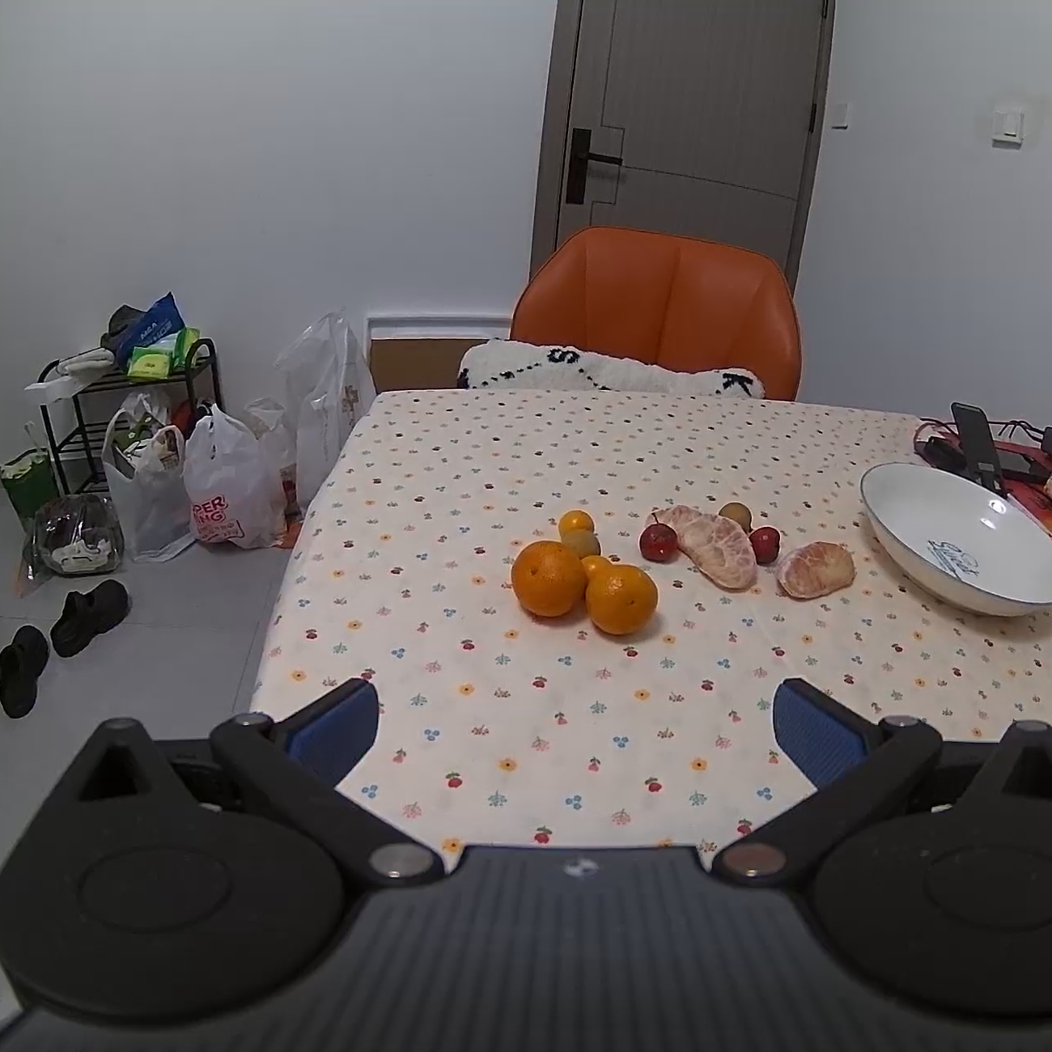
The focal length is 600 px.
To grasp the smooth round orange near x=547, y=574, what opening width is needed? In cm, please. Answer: around 4.2 cm
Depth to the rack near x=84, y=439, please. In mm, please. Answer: around 1545 mm
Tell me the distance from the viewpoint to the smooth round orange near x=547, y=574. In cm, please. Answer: around 32.9 cm
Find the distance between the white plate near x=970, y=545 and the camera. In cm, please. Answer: around 45.4 cm
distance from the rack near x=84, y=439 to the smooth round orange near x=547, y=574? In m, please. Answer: around 2.123 m
